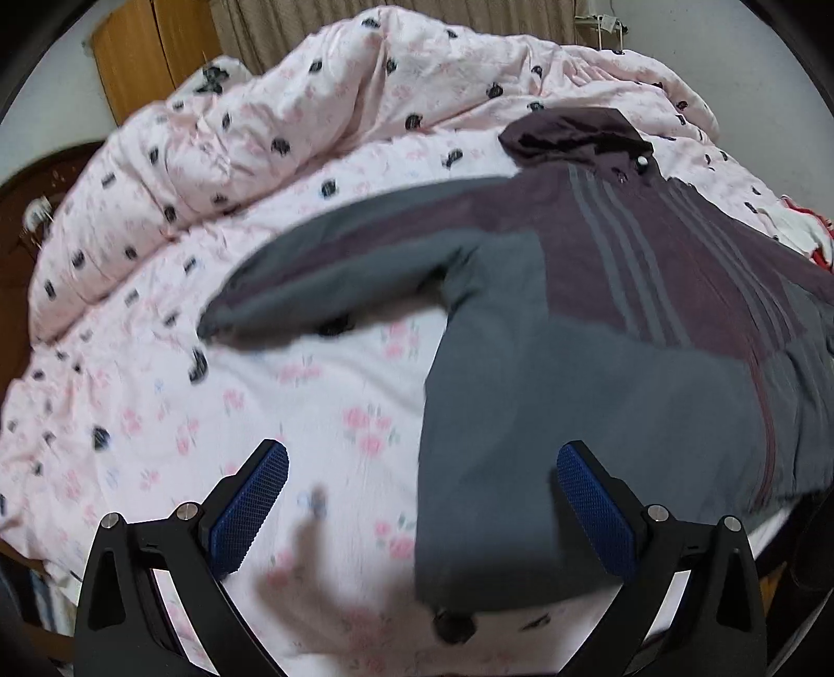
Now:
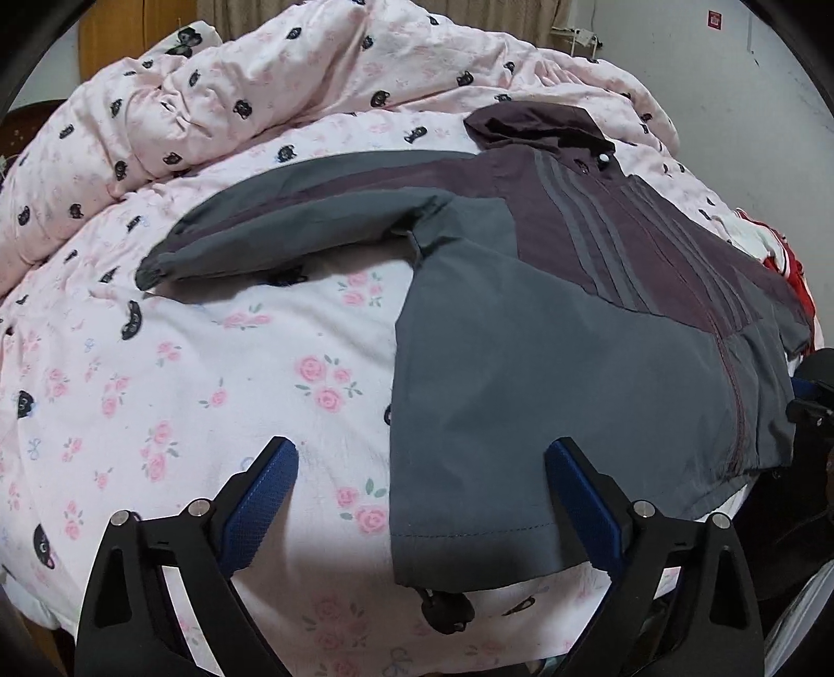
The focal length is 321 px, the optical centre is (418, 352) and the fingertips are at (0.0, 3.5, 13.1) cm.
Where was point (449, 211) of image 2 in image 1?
[478, 257]
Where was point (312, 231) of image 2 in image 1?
[352, 289]
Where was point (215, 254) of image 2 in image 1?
[267, 312]
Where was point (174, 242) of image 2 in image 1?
[230, 297]
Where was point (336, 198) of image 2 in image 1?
[370, 256]
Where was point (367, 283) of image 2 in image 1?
[406, 333]
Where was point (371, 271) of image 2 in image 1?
[410, 320]
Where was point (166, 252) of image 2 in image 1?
[223, 306]
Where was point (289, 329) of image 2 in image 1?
[336, 381]
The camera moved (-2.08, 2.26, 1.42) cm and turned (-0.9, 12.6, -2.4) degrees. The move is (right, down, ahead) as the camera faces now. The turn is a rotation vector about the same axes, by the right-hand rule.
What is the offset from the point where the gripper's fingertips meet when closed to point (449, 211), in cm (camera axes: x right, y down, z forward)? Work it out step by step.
Same point in image 1: (478, 257)
Lens distortion: too large to triangulate
Estimated depth ≈ 17.1 cm
Right of the camera ≈ 1.8 cm
Down from the camera ≈ -8.1 cm
Offset = (right, down, depth) − fingertips = (1.8, -8.1, 17.1) − (0.0, 3.5, 13.1) = (1.8, -11.6, 4.0) cm
Between the fingers? no
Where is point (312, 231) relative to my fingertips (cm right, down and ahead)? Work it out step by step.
Same point in image 1: (352, 289)
Lens distortion: too large to triangulate
Estimated depth ≈ 15.7 cm
Right of the camera ≈ -5.7 cm
Down from the camera ≈ -6.5 cm
Offset = (right, down, depth) − fingertips = (-5.7, -6.5, 15.7) − (0.0, 3.5, 13.1) = (-5.7, -10.0, 2.6) cm
Between the fingers? no
